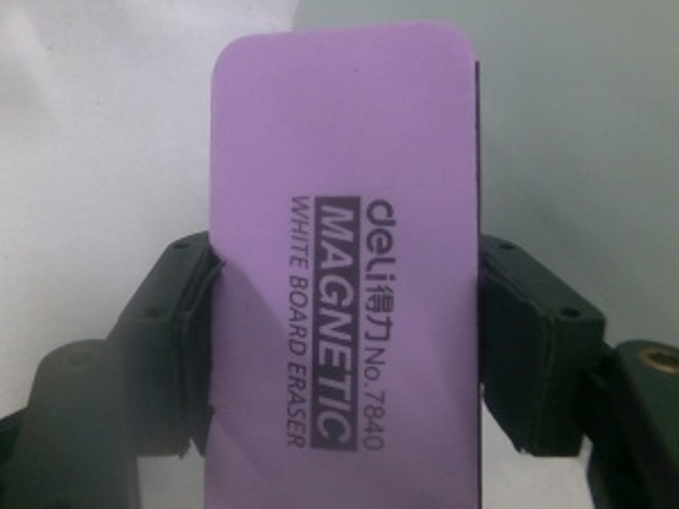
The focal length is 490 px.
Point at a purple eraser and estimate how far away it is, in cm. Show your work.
Location: (345, 107)
Edge pixels: (225, 265), (476, 265)
Apparent size = 476 - 225 = 251 px
Physical size ≈ 4.0 cm
Distance = focal length · physical size / apparent size = 490 · 4.0 / 251 = 7.8 cm
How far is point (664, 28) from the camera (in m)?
0.110
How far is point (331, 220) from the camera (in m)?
0.079
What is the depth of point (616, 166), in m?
0.122
